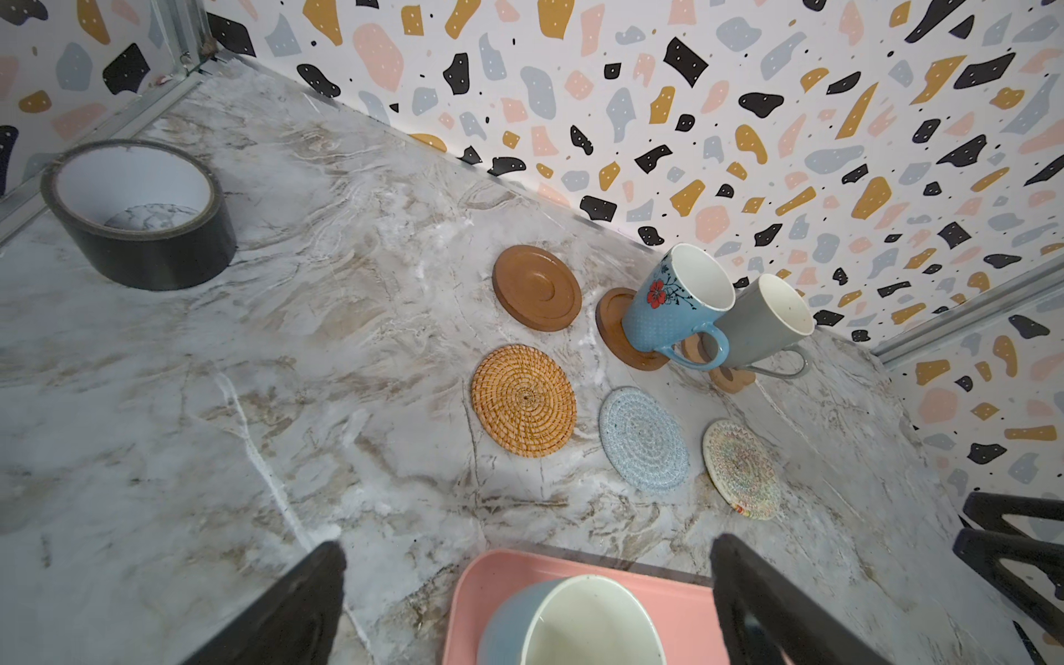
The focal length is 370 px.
**Question:** Report the point-to-point distance between the brown wooden coaster seen at 537,289 and the tray seen at 678,603. Measure in cm. No need to be exact. Just the number.
**Answer:** 31

**Question:** distance camera the brown wooden coaster seen at 537,289
Measure in cm. No need to be exact. Just the number.
**Answer:** 43

**Question:** Tell me: the tray seen at 678,603 or the pale blue coaster seen at 640,435, which is nearer the camera?
**Answer:** tray

**Question:** Could you tell me how far apart the pale blue coaster seen at 640,435 and the light blue mug seen at 685,296 really are, in cm? No need to be exact. Just the number.
**Answer:** 14

**Question:** How far back from the lens is the light blue mug seen at 685,296, in cm? No need to be exact. Just the number.
**Answer:** 36

